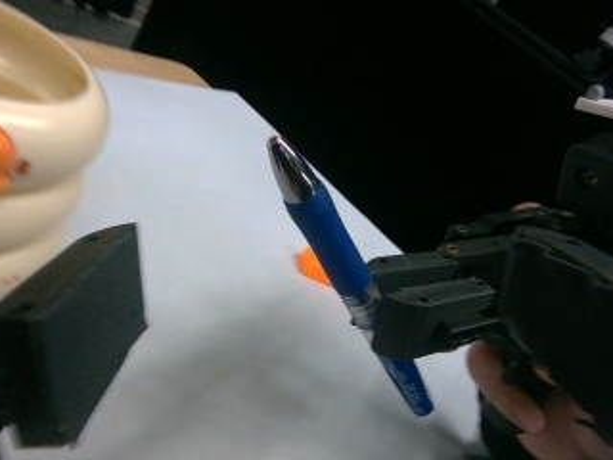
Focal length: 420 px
[request] Any idea how far point <110, 428> is from point <227, 58> (inches)?
[reply] 54.2
[request] So how far away from us is point <412, 416> in this picture (inches)?
[reply] 12.0
[request] Which one's further back, point <376, 211> or point <227, 58>?
[reply] point <227, 58>
